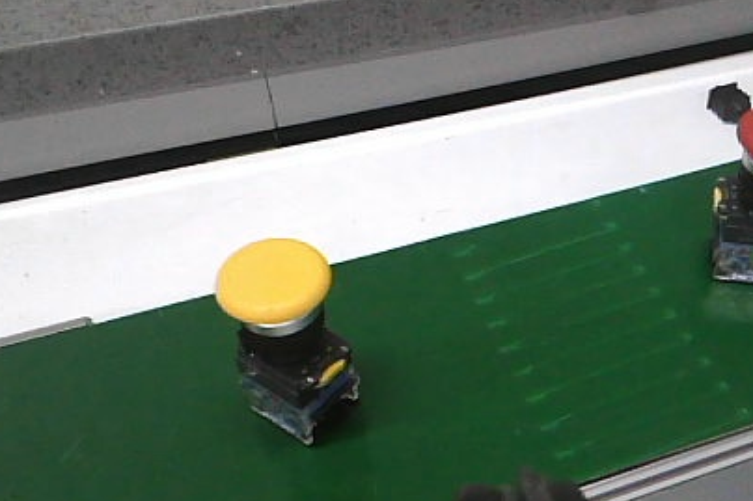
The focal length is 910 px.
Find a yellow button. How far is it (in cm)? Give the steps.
Pixel: (273, 282)
Edge pixels: (217, 282), (330, 282)
Size in pixels = 330 - 217 = 113 px
True size ≈ 3.7 cm
Depth = focal length * true size / size in pixels = 910 * 3.7 / 113 = 29.8 cm
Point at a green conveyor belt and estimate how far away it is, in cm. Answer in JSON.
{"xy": [107, 498], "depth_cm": 33.8}
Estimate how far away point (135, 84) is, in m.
0.517
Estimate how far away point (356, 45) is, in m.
0.543
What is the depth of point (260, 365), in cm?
32.5
